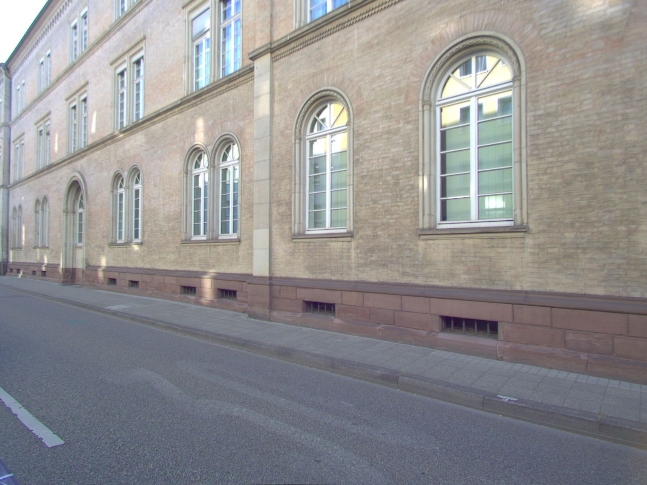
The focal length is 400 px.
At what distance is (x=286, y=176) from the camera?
28.0 feet

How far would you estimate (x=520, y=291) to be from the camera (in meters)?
5.68

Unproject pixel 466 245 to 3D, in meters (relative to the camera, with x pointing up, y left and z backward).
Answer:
(-0.05, -2.09, -6.14)

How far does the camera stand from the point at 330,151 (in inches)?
320

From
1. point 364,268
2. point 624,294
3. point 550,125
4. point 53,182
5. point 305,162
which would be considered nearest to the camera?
point 624,294

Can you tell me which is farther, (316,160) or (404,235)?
(316,160)

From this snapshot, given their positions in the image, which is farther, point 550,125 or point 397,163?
point 397,163

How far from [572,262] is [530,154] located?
1.47 metres

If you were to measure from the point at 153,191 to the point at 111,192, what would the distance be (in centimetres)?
343

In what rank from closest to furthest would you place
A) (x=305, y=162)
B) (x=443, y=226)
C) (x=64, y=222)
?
(x=443, y=226) < (x=305, y=162) < (x=64, y=222)

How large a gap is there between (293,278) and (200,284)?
3.79 m

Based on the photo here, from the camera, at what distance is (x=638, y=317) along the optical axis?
4.87 metres

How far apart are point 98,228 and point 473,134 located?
1497 cm

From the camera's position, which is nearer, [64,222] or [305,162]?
[305,162]

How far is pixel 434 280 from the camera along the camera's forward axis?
6459 mm

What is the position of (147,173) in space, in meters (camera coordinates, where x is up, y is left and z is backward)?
(2.26, 5.94, -13.21)

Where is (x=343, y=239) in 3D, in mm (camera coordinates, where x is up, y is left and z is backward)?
(62, -358, -7577)

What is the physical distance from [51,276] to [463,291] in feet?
68.1

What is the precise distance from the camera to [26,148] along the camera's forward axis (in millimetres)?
23516

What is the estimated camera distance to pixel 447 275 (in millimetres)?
6340

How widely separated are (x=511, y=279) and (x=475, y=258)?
21.5 inches

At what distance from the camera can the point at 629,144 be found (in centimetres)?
501

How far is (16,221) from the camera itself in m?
25.5
